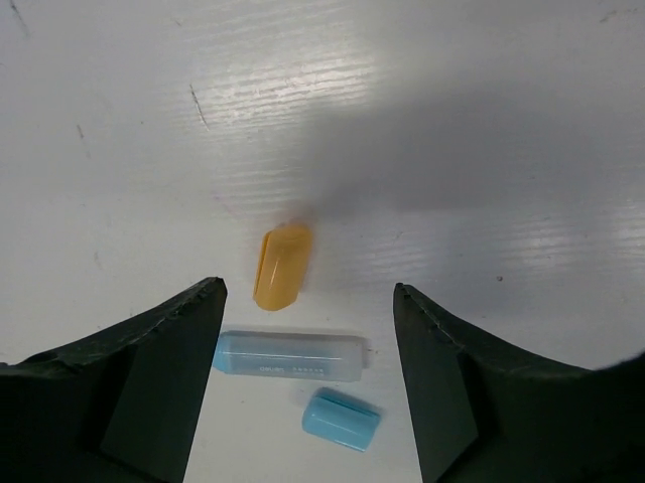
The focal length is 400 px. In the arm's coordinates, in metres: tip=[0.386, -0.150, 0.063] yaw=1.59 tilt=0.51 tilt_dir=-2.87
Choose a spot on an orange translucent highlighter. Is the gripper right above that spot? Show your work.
Orange translucent highlighter: at (283, 264)
Spot straight below the gripper: (324, 242)
Error right in the image ≈ -0.016 m
Error up in the image ≈ -0.005 m
Image right, in the arm's axes = (cos(yaw), sin(yaw)) = (cos(1.59), sin(1.59)) = (-0.019, 1.000)
Image up, in the arm's axes = (-sin(yaw), cos(yaw)) = (-1.000, -0.019)
Move = error right * image right + error up * image up = -0.016 * (-0.019, 1.000) + (-0.005) * (-1.000, -0.019) = (0.005, -0.016) m
New position = tip + move = (0.386, -0.150) + (0.005, -0.016) = (0.391, -0.166) m
Distance to move = sqrt(0.005^2 + (-0.016)^2) = 0.017 m
Lined up (within 0.02 m)? 0.017 < 0.02, so yes
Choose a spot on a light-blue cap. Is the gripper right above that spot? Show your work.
Light-blue cap: at (333, 418)
Spot straight below the gripper: (324, 242)
Error right in the image ≈ 0.007 m
Error up in the image ≈ -0.103 m
Image right, in the arm's axes = (cos(yaw), sin(yaw)) = (cos(1.59), sin(1.59)) = (-0.019, 1.000)
Image up, in the arm's axes = (-sin(yaw), cos(yaw)) = (-1.000, -0.019)
Move = error right * image right + error up * image up = 0.007 * (-0.019, 1.000) + (-0.103) * (-1.000, -0.019) = (0.103, 0.009) m
New position = tip + move = (0.386, -0.150) + (0.103, 0.009) = (0.489, -0.141) m
Distance to move = sqrt(0.103^2 + 0.009^2) = 0.103 m
Lined up (within 0.02 m)? 0.103 >= 0.02, so no
